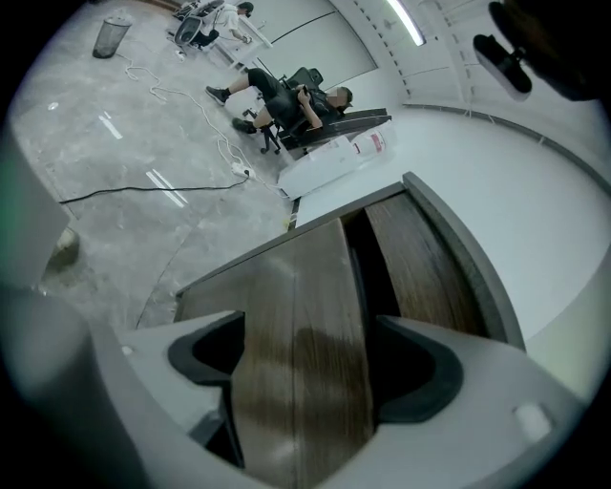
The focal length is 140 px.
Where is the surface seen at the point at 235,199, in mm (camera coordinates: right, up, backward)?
(-483, 304, -907)

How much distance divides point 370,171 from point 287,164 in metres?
1.22

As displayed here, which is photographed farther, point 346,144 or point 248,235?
point 346,144

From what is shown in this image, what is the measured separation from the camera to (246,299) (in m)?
0.14

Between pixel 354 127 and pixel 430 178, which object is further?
pixel 354 127

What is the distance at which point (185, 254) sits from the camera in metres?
0.55

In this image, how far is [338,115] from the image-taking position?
1225 millimetres

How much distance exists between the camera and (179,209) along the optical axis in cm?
55.9

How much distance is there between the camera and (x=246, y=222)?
0.95 m

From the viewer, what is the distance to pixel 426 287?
0.08 meters

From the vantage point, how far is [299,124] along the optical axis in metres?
1.20

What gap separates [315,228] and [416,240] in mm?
109

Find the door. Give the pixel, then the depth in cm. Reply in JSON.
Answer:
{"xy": [310, 271], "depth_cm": 14.1}

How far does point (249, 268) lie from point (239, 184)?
40.82 inches

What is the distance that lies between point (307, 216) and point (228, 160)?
797 mm

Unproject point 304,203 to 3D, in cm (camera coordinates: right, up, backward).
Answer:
(-1.8, 41.3, -146.9)

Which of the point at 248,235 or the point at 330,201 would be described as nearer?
the point at 248,235

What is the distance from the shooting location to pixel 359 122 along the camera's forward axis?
67.65 inches
